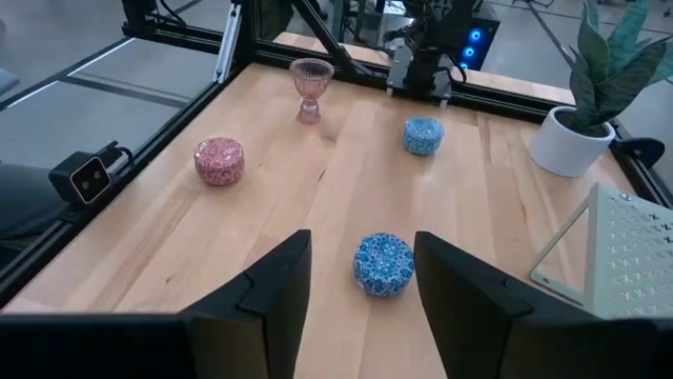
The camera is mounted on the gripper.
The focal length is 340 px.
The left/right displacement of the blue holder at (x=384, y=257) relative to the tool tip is 4.0cm to the right.
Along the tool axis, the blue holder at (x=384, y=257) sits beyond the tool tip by 20.5cm.
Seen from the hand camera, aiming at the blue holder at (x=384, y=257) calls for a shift down.
